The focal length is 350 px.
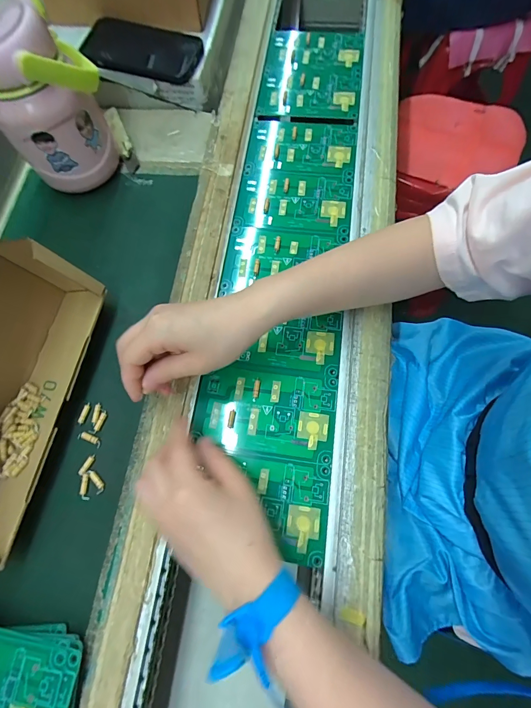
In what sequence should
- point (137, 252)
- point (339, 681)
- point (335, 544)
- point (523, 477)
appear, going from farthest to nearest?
point (137, 252), point (335, 544), point (523, 477), point (339, 681)

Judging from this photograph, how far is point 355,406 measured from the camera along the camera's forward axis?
1.079 ft

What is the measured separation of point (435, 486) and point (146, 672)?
1.093 feet

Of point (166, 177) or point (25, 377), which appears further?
point (166, 177)

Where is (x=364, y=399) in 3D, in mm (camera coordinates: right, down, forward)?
(94, 43, 330)

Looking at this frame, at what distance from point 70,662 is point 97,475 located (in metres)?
0.13

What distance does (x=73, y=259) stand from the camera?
41.0cm

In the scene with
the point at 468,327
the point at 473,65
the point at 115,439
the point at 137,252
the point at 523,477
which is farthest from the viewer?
the point at 473,65

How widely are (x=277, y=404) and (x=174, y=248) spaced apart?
20.9 cm

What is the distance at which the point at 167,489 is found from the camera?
0.819ft

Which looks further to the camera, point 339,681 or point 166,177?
point 166,177

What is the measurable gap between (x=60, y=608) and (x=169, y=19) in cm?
65.5

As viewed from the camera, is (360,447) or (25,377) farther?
(25,377)

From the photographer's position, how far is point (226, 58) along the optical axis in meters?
0.52

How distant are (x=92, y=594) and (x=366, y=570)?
0.23 m

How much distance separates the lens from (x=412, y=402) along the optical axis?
1.487 ft

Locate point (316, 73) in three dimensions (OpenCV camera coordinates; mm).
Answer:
(70, -383, 475)

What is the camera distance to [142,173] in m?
0.43

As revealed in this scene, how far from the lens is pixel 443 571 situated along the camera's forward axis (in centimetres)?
39.4

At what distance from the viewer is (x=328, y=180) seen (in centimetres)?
42.3

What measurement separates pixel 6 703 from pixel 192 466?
0.22 m

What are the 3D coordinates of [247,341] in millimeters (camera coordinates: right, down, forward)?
(-15, -11, 287)

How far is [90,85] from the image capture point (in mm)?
353
